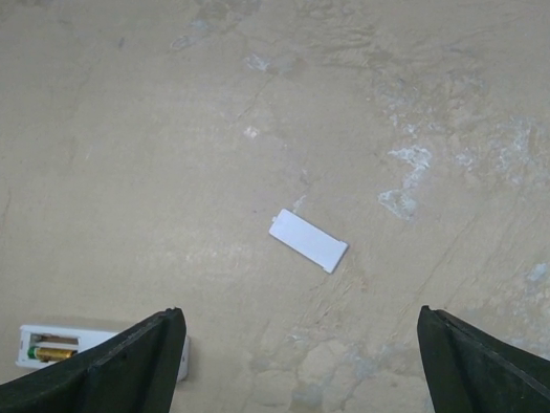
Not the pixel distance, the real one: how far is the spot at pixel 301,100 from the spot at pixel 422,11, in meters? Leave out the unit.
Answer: 0.12
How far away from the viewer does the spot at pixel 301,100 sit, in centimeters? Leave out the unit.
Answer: 39
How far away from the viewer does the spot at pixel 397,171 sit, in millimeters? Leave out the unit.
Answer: 356
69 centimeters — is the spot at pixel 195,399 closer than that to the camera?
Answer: yes
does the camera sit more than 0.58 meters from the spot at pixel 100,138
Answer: no
